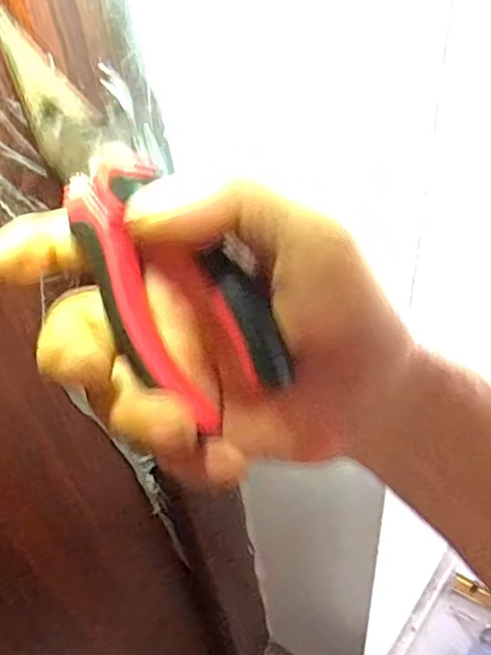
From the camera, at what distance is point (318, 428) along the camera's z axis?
0.217 metres

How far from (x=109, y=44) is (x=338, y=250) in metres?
0.161

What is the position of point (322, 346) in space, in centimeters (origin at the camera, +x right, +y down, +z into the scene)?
(2.4, 0.6, 19.1)

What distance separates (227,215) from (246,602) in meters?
0.792

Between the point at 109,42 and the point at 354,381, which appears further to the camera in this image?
the point at 109,42

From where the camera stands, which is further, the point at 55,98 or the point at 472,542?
the point at 472,542

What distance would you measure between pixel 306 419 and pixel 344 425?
1.3 cm

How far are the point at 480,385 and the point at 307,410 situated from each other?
0.214 ft

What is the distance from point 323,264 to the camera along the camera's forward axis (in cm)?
17.8

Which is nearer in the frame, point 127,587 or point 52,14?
point 52,14

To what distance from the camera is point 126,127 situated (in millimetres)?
293

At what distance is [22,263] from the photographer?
213 mm

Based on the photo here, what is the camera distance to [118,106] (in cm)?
28.6

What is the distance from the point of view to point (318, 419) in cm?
21.4

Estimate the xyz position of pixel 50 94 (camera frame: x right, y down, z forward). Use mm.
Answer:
(-65, -77, 210)

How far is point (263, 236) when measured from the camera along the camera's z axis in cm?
17.6

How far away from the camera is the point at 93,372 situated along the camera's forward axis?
0.630 feet

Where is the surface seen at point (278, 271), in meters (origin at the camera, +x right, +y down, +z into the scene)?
(0.010, -0.016, 0.182)

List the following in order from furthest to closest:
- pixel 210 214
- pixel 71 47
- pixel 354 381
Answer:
pixel 71 47, pixel 354 381, pixel 210 214

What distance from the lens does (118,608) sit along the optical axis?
2.149 feet

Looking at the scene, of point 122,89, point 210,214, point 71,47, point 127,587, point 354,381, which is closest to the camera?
point 210,214

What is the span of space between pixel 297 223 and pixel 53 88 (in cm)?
10.0

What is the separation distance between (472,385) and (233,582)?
28.02 inches
